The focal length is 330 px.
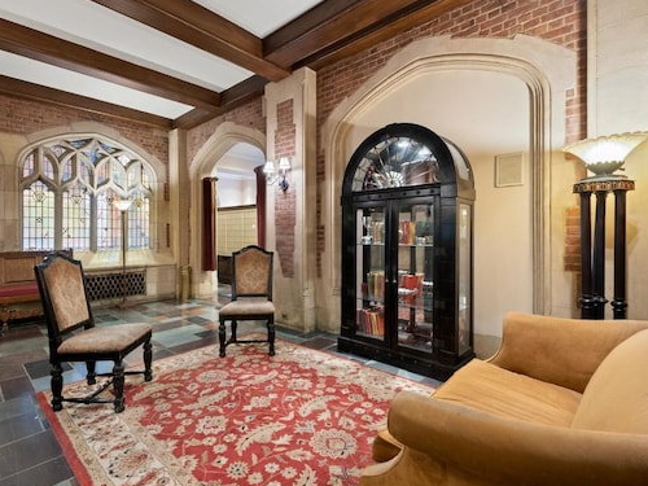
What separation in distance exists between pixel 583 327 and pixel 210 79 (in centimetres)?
535

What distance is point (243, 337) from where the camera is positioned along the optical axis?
429 centimetres

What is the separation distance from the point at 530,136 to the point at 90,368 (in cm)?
443

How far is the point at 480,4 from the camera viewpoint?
3256 millimetres

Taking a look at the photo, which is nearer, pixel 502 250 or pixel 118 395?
pixel 118 395

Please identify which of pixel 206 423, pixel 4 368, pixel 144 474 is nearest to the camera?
pixel 144 474

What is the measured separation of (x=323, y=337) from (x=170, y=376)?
1.95 m

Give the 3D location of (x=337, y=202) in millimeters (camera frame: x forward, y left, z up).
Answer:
(4418, -152, 538)

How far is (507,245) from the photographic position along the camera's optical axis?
10.8 ft

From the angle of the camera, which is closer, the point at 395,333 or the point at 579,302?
the point at 579,302

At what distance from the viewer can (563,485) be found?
0.90 m

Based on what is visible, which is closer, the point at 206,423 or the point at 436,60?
the point at 206,423

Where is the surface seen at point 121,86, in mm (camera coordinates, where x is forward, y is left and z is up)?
(4921, 3233, 2490)

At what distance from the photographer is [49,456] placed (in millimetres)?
1899

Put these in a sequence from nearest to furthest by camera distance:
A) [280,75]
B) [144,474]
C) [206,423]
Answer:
[144,474] < [206,423] < [280,75]

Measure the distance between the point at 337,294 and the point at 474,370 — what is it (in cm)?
249

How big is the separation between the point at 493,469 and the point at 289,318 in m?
3.89

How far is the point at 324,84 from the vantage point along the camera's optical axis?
449 centimetres

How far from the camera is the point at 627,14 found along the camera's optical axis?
258 centimetres

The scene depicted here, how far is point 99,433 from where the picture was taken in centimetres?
213

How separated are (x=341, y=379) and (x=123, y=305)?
4.71m

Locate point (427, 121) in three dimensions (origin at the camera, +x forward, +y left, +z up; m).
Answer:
(3.68, -1.09, 1.33)

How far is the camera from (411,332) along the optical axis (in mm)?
3520
